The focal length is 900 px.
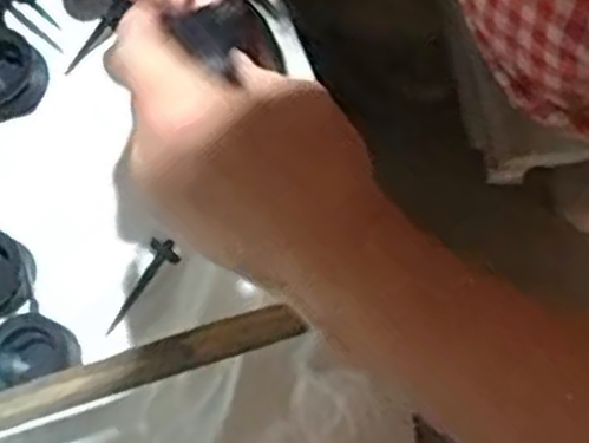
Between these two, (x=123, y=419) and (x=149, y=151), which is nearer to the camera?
(x=149, y=151)

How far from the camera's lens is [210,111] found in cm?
29.6

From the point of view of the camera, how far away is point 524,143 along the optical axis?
52.5 cm

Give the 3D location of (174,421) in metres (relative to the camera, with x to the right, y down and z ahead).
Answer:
(-0.071, 0.118, 0.535)

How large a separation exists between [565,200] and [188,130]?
399mm

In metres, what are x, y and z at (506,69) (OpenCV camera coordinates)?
(0.100, -0.071, 0.418)

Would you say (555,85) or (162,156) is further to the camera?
(555,85)

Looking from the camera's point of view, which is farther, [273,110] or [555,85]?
[555,85]

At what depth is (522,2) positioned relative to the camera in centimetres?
37.6

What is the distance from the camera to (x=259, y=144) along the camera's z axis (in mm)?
301

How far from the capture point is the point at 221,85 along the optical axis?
1.004 feet

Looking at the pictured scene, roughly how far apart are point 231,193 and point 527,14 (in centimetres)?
16.3

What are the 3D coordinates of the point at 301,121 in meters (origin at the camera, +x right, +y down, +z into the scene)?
(0.002, -0.034, 0.305)

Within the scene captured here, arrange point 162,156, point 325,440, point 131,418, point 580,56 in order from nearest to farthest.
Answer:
point 162,156, point 580,56, point 325,440, point 131,418

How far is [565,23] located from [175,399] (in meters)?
0.32

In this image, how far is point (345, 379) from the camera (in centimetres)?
44.1

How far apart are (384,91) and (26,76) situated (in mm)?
279

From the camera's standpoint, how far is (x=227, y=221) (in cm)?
29.4

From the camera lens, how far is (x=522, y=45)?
1.271 feet

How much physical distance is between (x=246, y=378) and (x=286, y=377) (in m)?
0.02

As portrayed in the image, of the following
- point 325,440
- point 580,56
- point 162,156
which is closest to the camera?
point 162,156

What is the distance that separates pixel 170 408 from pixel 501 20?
0.30 meters

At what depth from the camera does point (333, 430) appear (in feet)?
1.41
